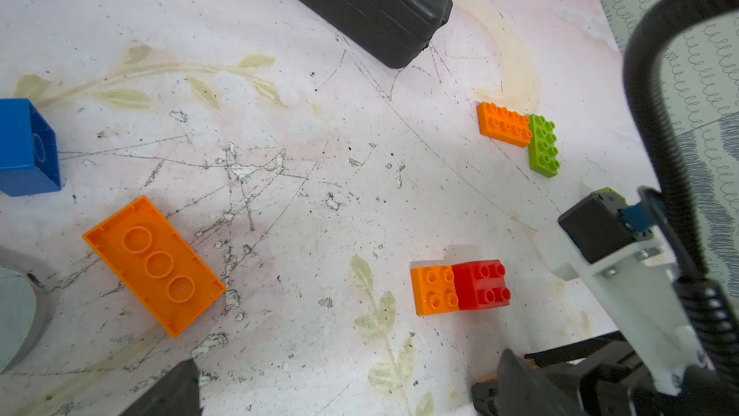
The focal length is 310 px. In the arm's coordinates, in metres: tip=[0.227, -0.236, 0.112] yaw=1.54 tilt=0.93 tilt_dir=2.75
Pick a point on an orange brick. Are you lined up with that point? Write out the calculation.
Orange brick: pixel (177, 286)
Spot straight below the gripper: (276, 358)
Offset right in the picture ≈ -0.056 m
Offset up in the picture ≈ 0.033 m
Picture right, in the arm's axes = (cos(yaw), sin(yaw)) = (cos(1.54), sin(1.54)) = (0.031, 1.000)
Picture up, in the arm's axes = (-sin(yaw), cos(yaw)) = (-1.000, 0.031)
Move = offset right · picture right + offset up · picture up = -0.056 · (0.031, 1.000) + 0.033 · (-1.000, 0.031) = (-0.035, -0.055) m
Target = tip + move = (0.227, -0.236) + (-0.035, -0.055) = (0.192, -0.291) m
Distance to move = √((-0.035)² + (-0.055)²) = 0.065 m
Lined up (within 0.02 m)? 0.065 ≥ 0.02, so no
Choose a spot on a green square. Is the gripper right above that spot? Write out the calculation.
Green square: pixel (543, 150)
Spot straight below the gripper: (276, 358)
Offset right in the picture ≈ 0.269 m
Offset up in the picture ≈ 0.182 m
Picture right, in the arm's axes = (cos(yaw), sin(yaw)) = (cos(1.54), sin(1.54)) = (0.031, 1.000)
Picture up, in the arm's axes = (-sin(yaw), cos(yaw)) = (-1.000, 0.031)
Move = offset right · picture right + offset up · picture up = 0.269 · (0.031, 1.000) + 0.182 · (-1.000, 0.031) = (-0.174, 0.275) m
Target = tip + move = (0.227, -0.236) + (-0.174, 0.275) = (0.053, 0.039) m
Distance to move = √((-0.174)² + 0.275²) = 0.325 m
Lined up (within 0.02 m)? 0.325 ≥ 0.02, so no
